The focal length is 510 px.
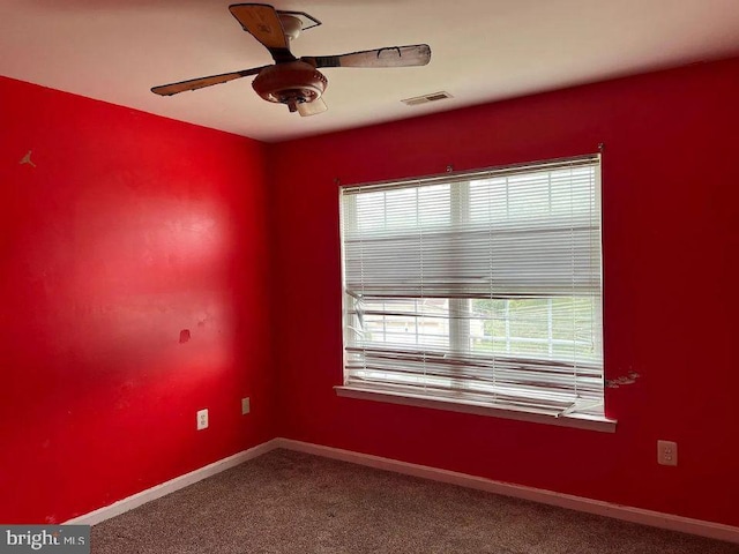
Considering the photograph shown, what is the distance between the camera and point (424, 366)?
329cm

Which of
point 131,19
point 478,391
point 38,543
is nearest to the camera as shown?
point 131,19

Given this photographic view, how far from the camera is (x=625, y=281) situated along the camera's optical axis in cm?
264

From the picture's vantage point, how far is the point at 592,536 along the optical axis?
2.51m

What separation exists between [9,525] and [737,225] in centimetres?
368

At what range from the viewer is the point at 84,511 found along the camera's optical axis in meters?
2.70

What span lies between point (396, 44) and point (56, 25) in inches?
51.0

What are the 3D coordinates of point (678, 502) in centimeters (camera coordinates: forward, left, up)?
(253, -153, -112)

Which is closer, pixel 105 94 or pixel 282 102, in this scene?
pixel 282 102

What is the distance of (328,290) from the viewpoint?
365cm

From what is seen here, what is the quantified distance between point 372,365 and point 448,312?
683 millimetres

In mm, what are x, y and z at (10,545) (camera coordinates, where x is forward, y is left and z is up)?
(2395, 1677, -1255)

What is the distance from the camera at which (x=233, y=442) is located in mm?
3572

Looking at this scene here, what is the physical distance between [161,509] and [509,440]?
2030 mm

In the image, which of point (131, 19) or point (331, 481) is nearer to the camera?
point (131, 19)

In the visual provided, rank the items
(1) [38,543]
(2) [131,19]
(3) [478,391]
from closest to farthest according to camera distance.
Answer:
(2) [131,19] < (1) [38,543] < (3) [478,391]

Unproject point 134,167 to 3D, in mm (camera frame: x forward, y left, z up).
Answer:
(2973, 1364, 633)

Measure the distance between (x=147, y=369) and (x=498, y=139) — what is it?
8.09 feet

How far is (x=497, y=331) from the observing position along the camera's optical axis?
120 inches

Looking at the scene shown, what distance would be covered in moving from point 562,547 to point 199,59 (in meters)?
2.78

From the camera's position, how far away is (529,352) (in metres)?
2.92

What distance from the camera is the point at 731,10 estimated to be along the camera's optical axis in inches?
74.8

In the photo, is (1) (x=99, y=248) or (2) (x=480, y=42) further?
(1) (x=99, y=248)
